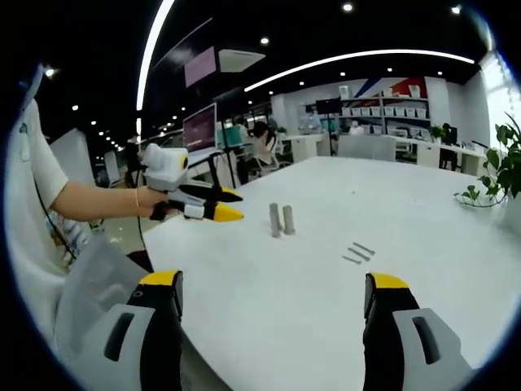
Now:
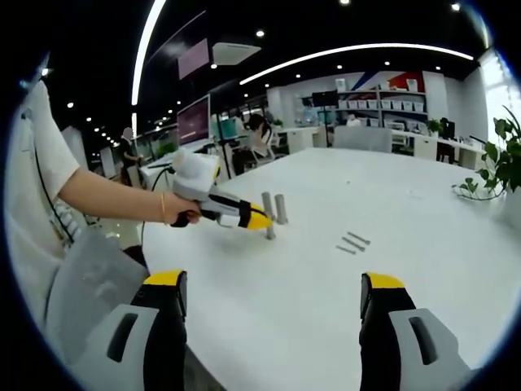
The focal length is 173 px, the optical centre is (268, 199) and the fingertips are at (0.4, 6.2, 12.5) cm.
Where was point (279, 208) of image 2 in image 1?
[287, 219]
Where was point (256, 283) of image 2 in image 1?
[263, 290]
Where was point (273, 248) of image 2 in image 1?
[280, 258]
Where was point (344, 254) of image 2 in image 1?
[349, 263]
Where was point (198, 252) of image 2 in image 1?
[203, 257]
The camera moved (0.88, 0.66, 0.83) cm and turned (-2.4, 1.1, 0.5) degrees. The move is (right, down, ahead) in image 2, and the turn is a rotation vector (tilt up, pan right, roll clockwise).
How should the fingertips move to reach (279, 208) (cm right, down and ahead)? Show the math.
In image 1: (287, 219)
Lens distortion: small
Corrected for the turn = (287, 219) rotated by (2.4, -1.1, -0.5) degrees = (284, 212)
Disparity in x = 284 - 279 = 5 px, too small to triangulate
Depth ≈ 36.6 cm
Right of the camera = (x - centre x) · depth / focal length = (279 - 268) · 36.6 / 173 = 2.3 cm
Down from the camera = (y - centre y) · depth / focal length = (208 - 199) · 36.6 / 173 = 1.9 cm
From the fingertips = (right, down, depth) - fingertips = (2.3, 1.9, 36.6) - (0.4, 6.2, 12.5) = (1.9, -4.3, 24.1) cm
If I closed now, would that point be between the fingertips? no
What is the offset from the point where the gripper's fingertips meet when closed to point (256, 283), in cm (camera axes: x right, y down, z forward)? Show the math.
In image 1: (263, 290)
Lens distortion: small
Corrected for the turn = (263, 290) rotated by (2.4, -1.1, -0.5) degrees = (261, 281)
Disparity in x = 261 - 256 = 5 px, too small to triangulate
Depth ≈ 24.3 cm
Right of the camera ≈ -1.9 cm
Down from the camera ≈ 12.8 cm
From the fingertips = (right, down, depth) - fingertips = (-1.9, 12.8, 24.3) - (0.4, 6.2, 12.5) = (-2.3, 6.6, 11.8) cm
If I closed now, would that point be between the fingertips? no
